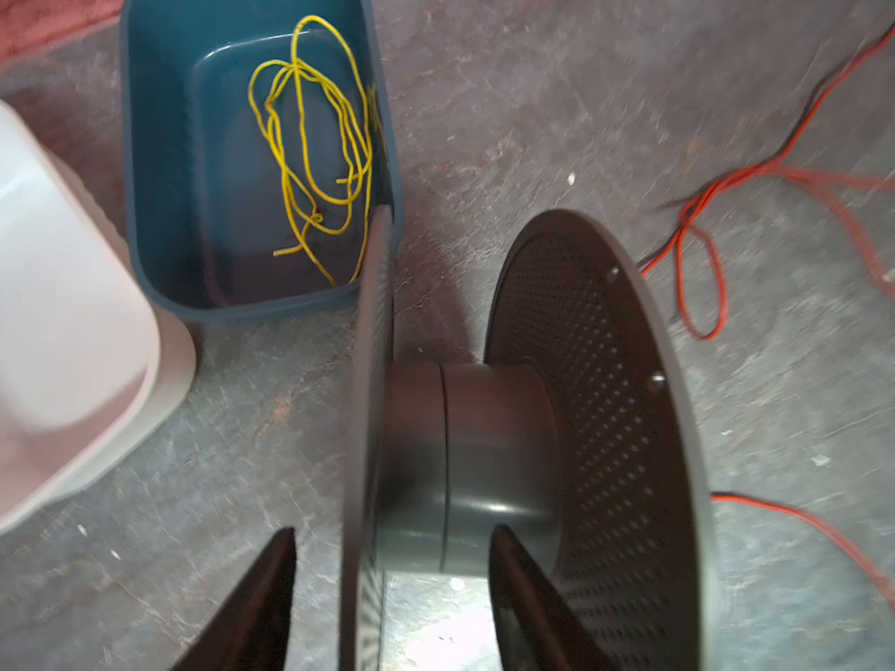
Judging by the image, which way, down or up, should the dark blue bin at (208, 222) go to reach the white bin at (25, 364)?
A. down B. up
A
With the gripper camera fixed, should the white bin at (25, 364) be shifted right or left to centre it horizontally?
A. right B. left
A
The dark blue bin at (208, 222) must be brought in line with the gripper. Does it move left or right in the image?
A. right B. left
A
Would advancing the gripper 11 cm along its pointing direction carry the fingertips beyond the point level with the dark blue bin at (208, 222)?
A. No B. Yes
A
